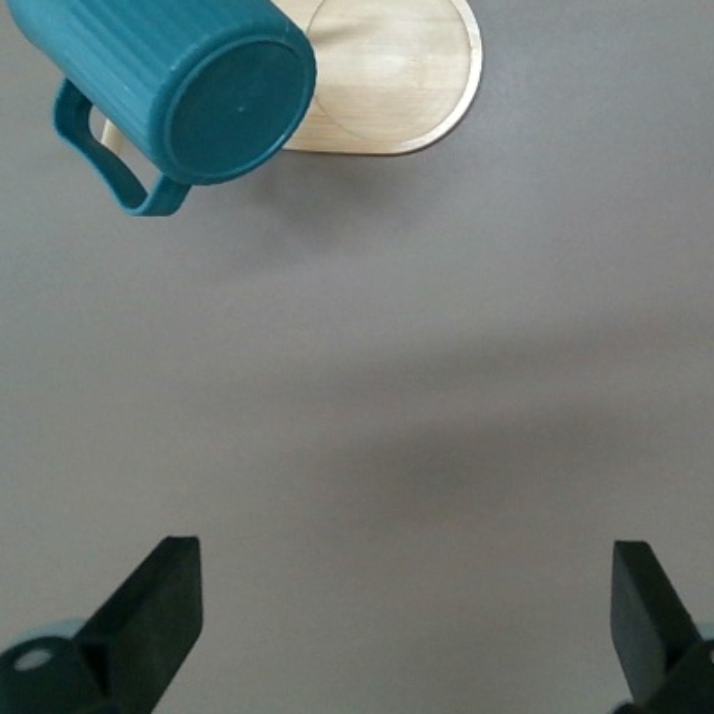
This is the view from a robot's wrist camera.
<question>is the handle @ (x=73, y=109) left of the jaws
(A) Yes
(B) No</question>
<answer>(A) Yes</answer>
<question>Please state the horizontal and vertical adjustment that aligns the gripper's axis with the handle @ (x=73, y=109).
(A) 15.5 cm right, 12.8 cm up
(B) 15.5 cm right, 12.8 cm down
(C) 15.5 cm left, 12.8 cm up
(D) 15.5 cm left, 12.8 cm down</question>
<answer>(C) 15.5 cm left, 12.8 cm up</answer>
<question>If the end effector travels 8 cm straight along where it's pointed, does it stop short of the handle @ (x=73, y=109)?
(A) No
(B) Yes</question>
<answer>(B) Yes</answer>
